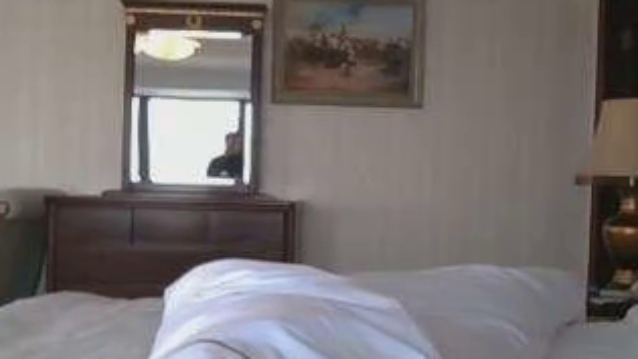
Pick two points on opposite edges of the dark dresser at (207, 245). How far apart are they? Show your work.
Physical size: about 108.9 cm
Opposite edges: (49, 245), (294, 245)
Size in pixels = 294 - 49 = 245 px
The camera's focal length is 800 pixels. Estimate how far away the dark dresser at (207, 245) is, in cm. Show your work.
Distance = focal length * physical size / size in pixels = 800 * 108.9 / 245 = 355.6 cm
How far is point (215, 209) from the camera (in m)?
3.588
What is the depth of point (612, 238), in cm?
290.0
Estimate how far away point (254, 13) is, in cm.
395.1
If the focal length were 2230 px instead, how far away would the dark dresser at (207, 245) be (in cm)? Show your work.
Distance = focal length * physical size / size in pixels = 2230 * 108.9 / 245 = 991.2 cm
